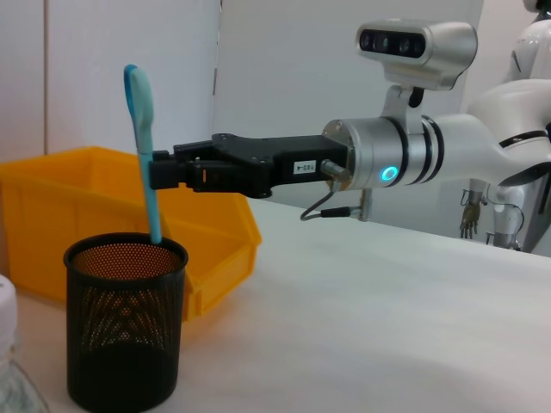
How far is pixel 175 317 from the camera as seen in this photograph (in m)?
0.366

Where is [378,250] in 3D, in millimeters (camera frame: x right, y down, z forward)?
(147, 57, 708)

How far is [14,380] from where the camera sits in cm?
16.0

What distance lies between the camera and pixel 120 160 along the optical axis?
568mm

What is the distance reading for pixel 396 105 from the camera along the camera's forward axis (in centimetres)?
38.3

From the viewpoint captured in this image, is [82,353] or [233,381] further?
[233,381]

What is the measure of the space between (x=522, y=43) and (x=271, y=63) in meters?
1.270

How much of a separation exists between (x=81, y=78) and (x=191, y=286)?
0.934ft

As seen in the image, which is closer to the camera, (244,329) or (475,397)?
(475,397)

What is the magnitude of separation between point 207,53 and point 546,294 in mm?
581

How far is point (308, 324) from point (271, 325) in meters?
0.036

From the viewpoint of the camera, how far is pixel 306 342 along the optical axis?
0.472 m

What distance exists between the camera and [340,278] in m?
0.611

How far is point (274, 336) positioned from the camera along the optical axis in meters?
0.476

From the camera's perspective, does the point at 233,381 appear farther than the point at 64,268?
No

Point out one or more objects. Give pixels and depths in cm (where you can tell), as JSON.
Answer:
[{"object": "scissors", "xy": [142, 137]}, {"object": "pen holder", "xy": [125, 335], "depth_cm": 34.5}]

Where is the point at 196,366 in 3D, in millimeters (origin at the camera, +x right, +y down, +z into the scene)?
(-58, 127, 421)

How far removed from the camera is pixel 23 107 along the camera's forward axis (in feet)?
1.623
